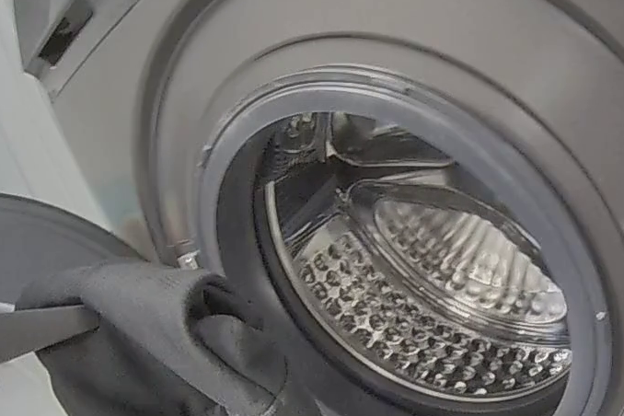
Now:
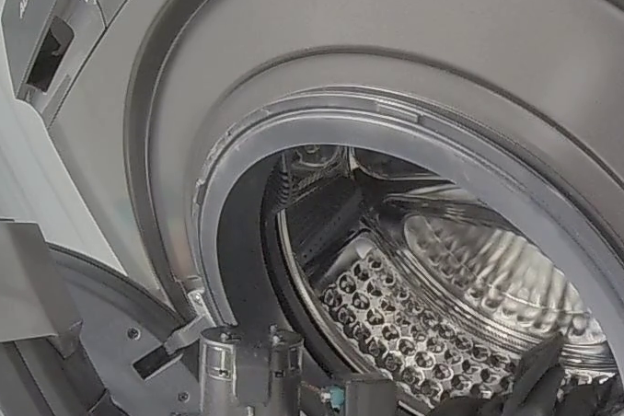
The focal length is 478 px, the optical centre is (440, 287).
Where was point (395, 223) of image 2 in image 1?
[367, 207]
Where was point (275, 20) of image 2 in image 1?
[288, 9]
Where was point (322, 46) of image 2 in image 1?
[327, 32]
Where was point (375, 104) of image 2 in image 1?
[369, 79]
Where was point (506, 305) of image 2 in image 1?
[469, 287]
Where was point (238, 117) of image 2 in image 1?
[247, 90]
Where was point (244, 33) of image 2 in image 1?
[259, 19]
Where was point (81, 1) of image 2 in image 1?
out of view
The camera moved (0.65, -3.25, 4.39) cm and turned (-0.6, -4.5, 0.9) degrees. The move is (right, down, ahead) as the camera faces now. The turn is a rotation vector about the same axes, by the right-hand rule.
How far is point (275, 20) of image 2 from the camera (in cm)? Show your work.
In image 1: (288, 9)
Lens distortion: too large to triangulate
Depth ~ 18.4 cm
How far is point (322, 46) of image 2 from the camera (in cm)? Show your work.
In image 1: (327, 32)
Lens distortion: too large to triangulate
Depth ~ 18.4 cm
